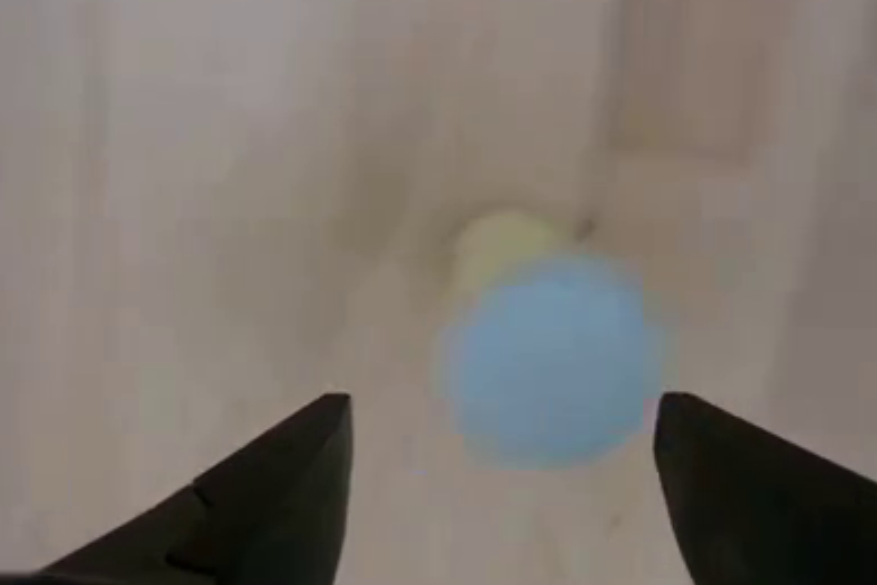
fingertip aim correction toward the white cap at (547, 361): Right 4 millimeters, then up 19 millimeters.
